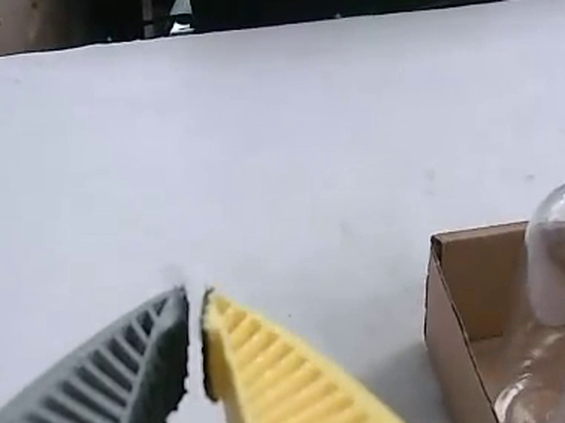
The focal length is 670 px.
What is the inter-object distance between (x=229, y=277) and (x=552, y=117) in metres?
0.187

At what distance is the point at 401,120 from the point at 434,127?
1.8cm

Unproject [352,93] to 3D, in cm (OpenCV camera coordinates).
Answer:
(4.0, -6.9, 39.1)

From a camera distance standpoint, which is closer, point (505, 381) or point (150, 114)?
point (505, 381)

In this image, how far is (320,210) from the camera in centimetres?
32.4

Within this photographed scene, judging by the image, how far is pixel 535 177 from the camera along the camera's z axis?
0.324 m

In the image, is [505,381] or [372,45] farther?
[372,45]

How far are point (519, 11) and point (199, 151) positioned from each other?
0.764ft

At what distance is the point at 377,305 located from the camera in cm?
28.1

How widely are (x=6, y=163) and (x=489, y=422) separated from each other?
291 millimetres

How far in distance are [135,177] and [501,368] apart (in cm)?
20.2

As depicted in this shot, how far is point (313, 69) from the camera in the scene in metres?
0.414

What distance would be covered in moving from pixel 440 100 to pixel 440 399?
0.599 ft

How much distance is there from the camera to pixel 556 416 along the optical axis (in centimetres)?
22.2

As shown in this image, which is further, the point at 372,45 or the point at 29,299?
the point at 372,45

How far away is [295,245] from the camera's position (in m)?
0.308

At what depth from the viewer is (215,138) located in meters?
0.373

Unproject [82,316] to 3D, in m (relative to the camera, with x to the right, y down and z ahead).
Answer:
(-0.086, 0.045, 0.289)

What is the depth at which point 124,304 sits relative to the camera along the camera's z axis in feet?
0.956

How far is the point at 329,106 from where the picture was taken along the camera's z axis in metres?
0.383

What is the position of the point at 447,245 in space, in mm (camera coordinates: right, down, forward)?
(55, 11, 231)
